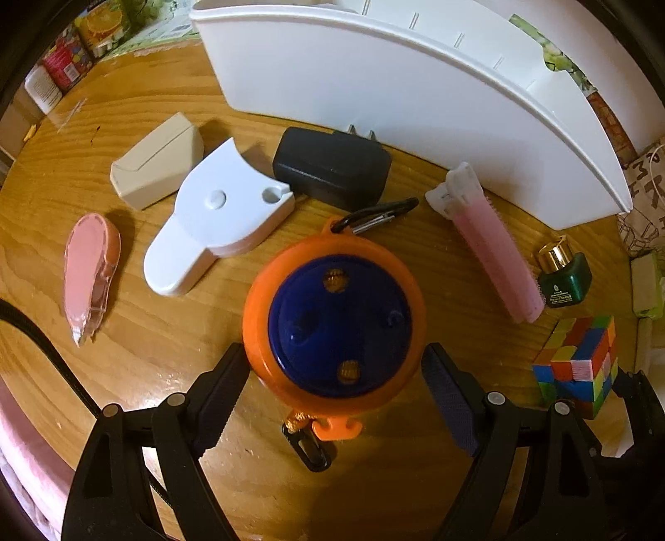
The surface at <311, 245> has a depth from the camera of 10 cm.
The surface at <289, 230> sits 13 cm from the camera.
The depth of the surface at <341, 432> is 10 cm.
